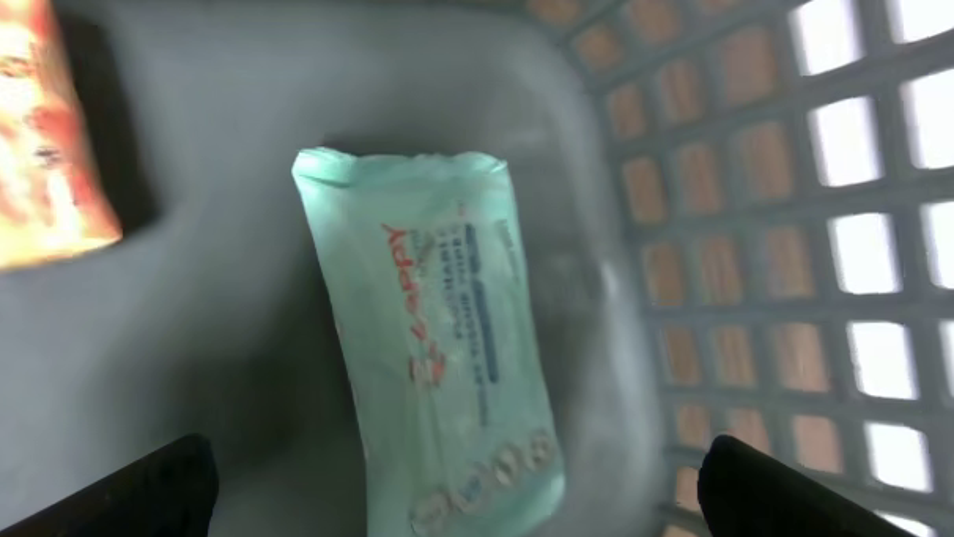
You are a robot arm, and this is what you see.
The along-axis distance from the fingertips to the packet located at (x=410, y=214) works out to 7 cm.
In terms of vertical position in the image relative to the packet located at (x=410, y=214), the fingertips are further down.
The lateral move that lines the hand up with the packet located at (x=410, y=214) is 1 cm to the left.
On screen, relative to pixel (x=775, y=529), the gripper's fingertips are higher.
